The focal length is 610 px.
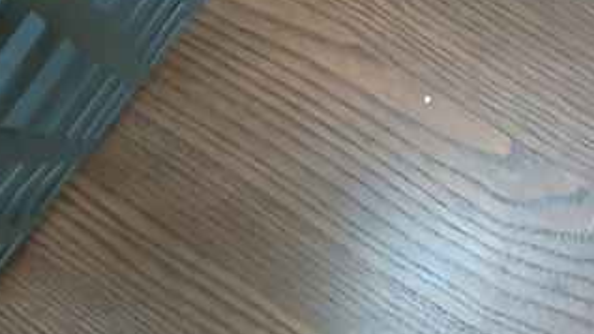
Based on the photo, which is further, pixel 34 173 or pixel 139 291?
pixel 139 291

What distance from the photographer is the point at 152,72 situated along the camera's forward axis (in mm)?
286

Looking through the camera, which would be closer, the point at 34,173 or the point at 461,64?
the point at 34,173

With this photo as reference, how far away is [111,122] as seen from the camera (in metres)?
0.28

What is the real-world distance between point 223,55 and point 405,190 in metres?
0.11

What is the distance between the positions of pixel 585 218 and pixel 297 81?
146 millimetres

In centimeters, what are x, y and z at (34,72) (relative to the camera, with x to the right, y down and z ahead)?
(-7.3, -2.6, 16.2)

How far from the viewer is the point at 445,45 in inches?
11.47

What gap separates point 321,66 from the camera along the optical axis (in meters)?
0.29

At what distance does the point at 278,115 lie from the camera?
0.941 ft

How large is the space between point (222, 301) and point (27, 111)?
0.14 metres

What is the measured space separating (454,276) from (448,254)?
0.01m

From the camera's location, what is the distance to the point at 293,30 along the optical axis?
28.9 centimetres

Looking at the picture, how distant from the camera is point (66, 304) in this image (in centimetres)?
27.8

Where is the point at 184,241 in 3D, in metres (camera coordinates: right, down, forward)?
(-0.053, 0.035, 0.282)

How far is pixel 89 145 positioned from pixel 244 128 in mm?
72

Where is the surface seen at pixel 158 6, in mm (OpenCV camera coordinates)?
(-52, -60, 224)

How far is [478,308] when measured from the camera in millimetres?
285

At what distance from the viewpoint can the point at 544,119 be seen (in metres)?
0.29

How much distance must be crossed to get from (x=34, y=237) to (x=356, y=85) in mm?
168
